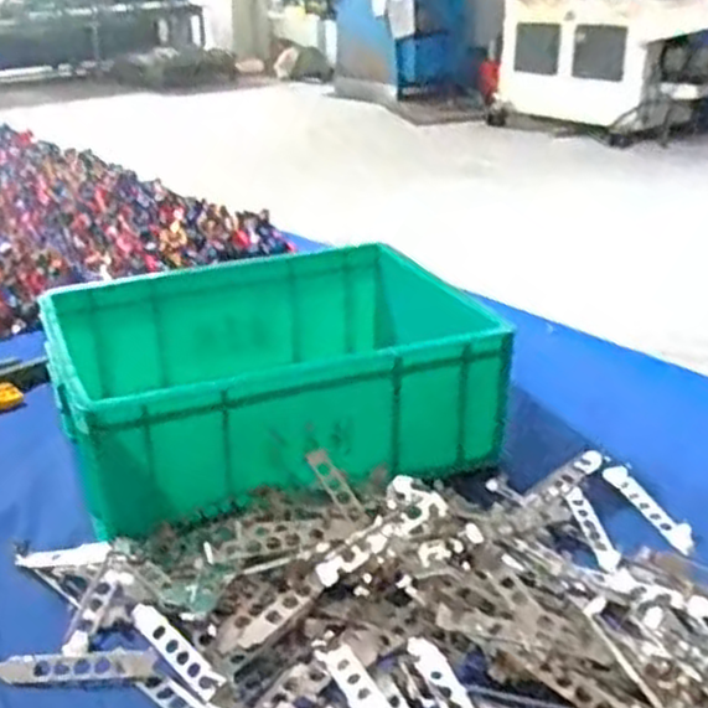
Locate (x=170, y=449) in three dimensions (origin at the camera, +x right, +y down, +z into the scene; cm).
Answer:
(-15.9, 8.3, 77.7)

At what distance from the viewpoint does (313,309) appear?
1103mm

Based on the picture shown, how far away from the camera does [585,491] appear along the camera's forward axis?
858mm

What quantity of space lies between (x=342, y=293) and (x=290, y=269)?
76mm

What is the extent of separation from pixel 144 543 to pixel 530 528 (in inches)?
12.97

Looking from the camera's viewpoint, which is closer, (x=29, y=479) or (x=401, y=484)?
(x=401, y=484)

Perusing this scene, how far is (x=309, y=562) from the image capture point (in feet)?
2.35

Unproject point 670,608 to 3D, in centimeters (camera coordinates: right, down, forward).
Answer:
(22.2, 18.2, 67.1)

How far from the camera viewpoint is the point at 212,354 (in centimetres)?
106.8

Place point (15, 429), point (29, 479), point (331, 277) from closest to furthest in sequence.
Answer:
point (29, 479) → point (15, 429) → point (331, 277)

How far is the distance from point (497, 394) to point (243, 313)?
1.082 ft

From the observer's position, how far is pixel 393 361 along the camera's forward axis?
821 mm

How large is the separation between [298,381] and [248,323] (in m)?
0.29

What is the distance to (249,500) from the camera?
0.82m

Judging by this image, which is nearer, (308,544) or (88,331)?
(308,544)

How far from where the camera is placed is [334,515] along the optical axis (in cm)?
75.1

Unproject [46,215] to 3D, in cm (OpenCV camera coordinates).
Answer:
(-62.0, -27.8, 180.7)

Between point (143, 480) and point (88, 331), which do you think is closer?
point (143, 480)

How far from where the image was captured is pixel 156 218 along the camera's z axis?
1.70 meters

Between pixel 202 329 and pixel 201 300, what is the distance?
33 mm

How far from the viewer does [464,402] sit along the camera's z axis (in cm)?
87.7

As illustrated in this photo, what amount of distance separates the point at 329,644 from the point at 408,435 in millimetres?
256

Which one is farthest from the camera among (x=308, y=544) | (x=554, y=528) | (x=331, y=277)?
(x=331, y=277)
